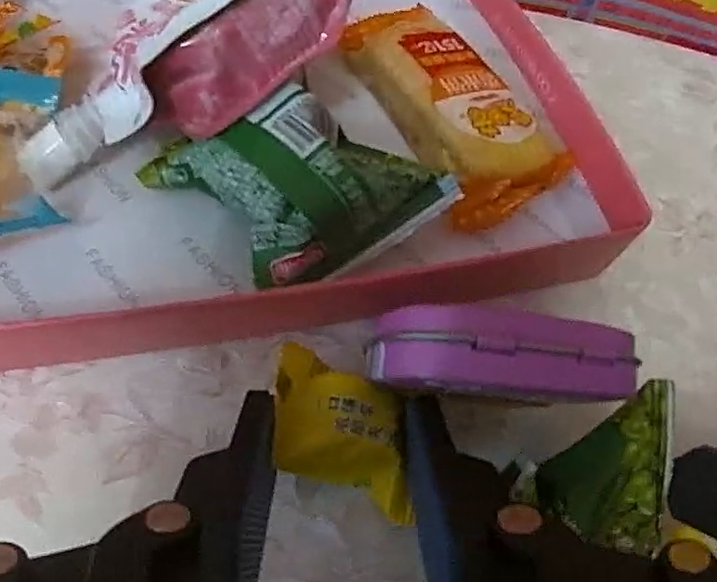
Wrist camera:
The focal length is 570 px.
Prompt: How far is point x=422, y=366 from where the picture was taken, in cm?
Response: 10.5 cm

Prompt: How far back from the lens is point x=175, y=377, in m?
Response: 0.132 m

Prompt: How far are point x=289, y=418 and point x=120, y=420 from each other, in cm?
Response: 4.2 cm

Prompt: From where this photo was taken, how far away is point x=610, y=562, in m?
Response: 0.072 m

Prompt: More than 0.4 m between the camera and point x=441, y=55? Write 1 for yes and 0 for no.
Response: 0

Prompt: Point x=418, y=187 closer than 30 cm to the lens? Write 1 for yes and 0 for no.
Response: 1

